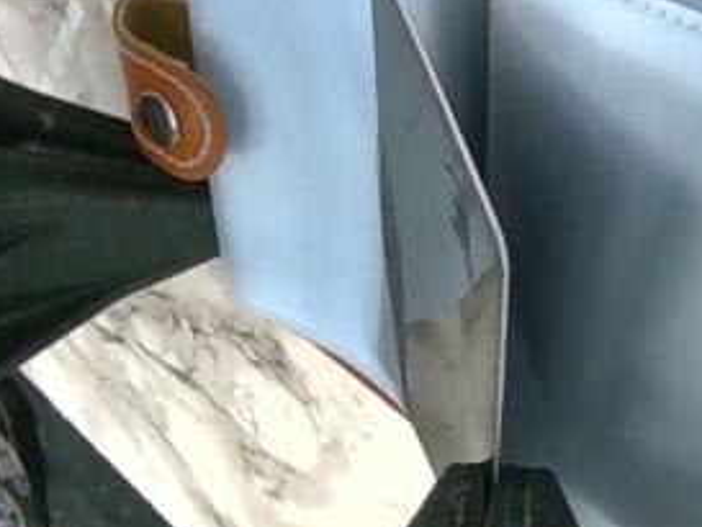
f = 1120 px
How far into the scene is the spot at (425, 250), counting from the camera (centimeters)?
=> 15.8 cm
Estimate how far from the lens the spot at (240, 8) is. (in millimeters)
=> 184 mm
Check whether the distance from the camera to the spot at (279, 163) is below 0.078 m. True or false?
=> false
